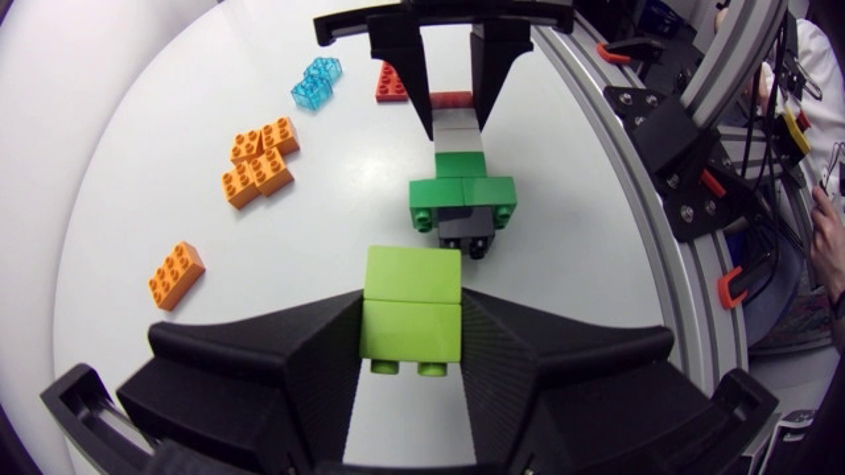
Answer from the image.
> Under the rule 'ignore the small lime-green plastic brick at x=412, y=272 unless it is the nearer of it and the small orange plastic brick at x=180, y=271 to the lens', is the small lime-green plastic brick at x=412, y=272 ignored?
no
> Assuming the small orange plastic brick at x=180, y=271 and the small lime-green plastic brick at x=412, y=272 were identical in real size, which would cover fewer pixels, the small orange plastic brick at x=180, y=271 or the small lime-green plastic brick at x=412, y=272?
the small orange plastic brick
> Measured horizontally, which is nearer the left border of the photo: the small lime-green plastic brick at x=412, y=272 or the small orange plastic brick at x=180, y=271?
the small orange plastic brick
> If sunlight bounced off a mirror at the small orange plastic brick at x=180, y=271 and landed on the small lime-green plastic brick at x=412, y=272, which way in the frame would the reflected light travel, left or right?
right
